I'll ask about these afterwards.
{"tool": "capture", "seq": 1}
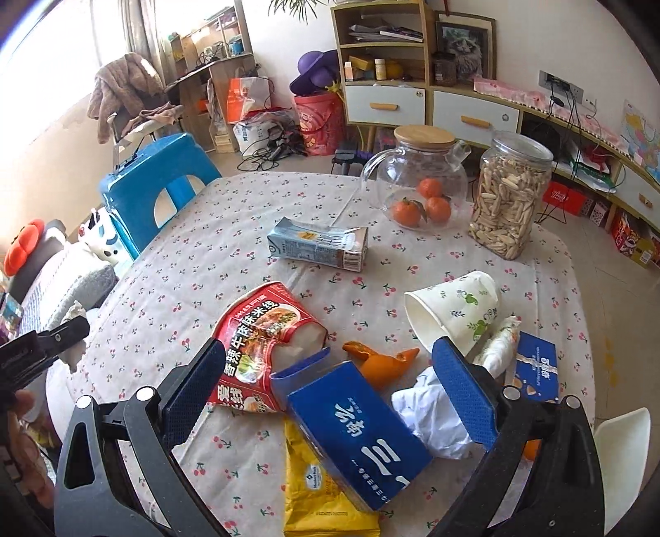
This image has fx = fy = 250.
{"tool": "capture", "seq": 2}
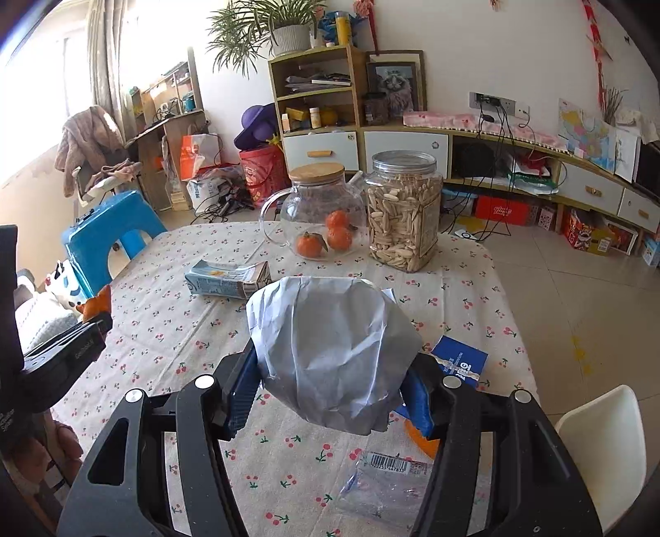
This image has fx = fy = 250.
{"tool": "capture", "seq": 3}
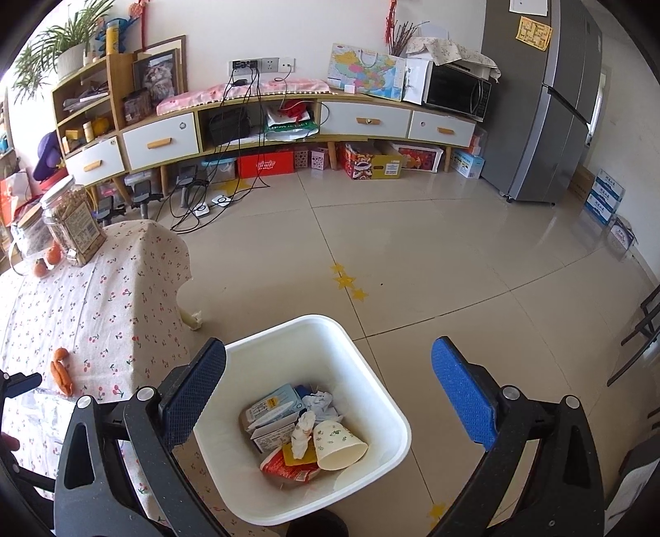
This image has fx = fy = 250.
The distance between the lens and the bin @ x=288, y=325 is 32 cm.
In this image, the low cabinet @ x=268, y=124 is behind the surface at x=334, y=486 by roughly 71 cm.
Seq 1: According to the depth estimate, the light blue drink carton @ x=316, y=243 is 29 cm from the camera.
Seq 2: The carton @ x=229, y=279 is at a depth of 32 cm.
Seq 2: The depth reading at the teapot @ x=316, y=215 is 36 cm.
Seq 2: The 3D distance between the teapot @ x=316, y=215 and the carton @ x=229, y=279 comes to 15 cm.
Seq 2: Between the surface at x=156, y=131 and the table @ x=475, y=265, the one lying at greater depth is the surface at x=156, y=131.
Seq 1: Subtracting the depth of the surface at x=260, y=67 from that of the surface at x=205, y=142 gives 51 cm.
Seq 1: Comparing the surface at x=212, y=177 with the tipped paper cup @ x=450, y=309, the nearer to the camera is the tipped paper cup @ x=450, y=309.
